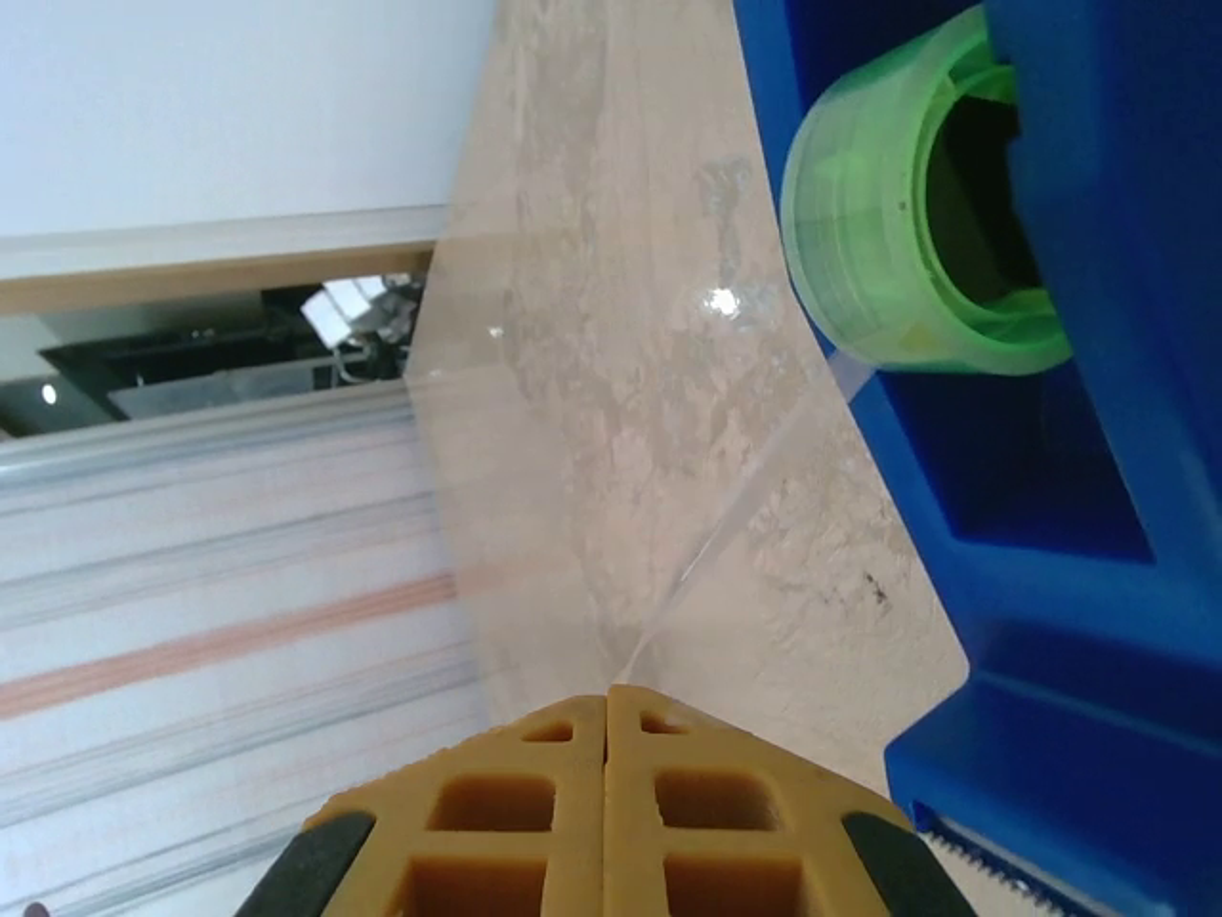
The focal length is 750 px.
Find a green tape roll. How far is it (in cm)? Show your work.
Position in the image: (898, 230)
Edges: (877, 57), (943, 374)
Size in pixels = sqrt((943 - 877)**2 + (374 - 57)**2) = 324 px
Actual size ~ 3.8 cm
Depth = focal length * actual size / size in pixels = 750 * 3.8 / 324 = 8.8 cm
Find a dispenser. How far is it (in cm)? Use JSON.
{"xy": [1070, 535], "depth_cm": 9.9}
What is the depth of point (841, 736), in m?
0.242
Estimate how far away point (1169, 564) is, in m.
0.085
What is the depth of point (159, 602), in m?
0.821
